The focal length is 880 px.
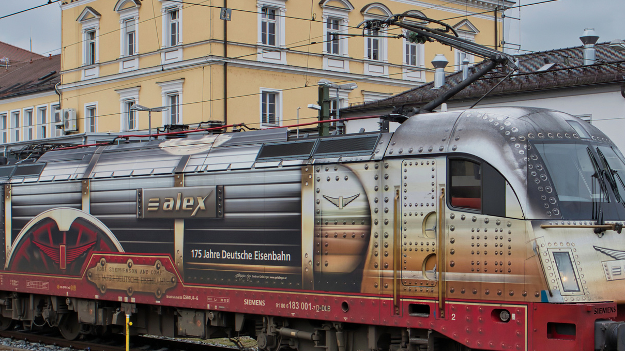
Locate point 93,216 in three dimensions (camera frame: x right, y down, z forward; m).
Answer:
(-3.61, 0.69, 14.89)

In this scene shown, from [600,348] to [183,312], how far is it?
687 cm

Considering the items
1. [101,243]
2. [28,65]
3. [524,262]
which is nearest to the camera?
[524,262]

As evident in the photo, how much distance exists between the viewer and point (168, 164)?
13.6 metres

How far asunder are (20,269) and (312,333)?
7.59 m

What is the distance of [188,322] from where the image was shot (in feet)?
43.8

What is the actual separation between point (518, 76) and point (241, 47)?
1483cm

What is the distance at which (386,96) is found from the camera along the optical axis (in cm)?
4612

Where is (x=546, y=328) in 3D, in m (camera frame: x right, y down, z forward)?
(2.38, 1.56, 8.82)

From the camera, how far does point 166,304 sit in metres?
13.5

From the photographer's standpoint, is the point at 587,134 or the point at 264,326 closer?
the point at 587,134

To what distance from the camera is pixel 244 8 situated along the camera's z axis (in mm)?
41137

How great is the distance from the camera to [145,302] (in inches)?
547

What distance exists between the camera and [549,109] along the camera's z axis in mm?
10146

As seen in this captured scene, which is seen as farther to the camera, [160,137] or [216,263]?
[160,137]

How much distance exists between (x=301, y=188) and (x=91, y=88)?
1530 inches

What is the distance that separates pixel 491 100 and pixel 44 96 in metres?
31.5

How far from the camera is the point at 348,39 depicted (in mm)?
44703

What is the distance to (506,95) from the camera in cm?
3095

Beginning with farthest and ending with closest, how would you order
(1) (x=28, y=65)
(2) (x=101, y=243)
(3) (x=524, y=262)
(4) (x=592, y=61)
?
(1) (x=28, y=65)
(4) (x=592, y=61)
(2) (x=101, y=243)
(3) (x=524, y=262)

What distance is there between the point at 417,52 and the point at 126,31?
15.4m

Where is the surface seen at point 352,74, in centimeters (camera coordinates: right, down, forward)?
(204, -515, 4502)

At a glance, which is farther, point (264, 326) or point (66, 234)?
point (66, 234)
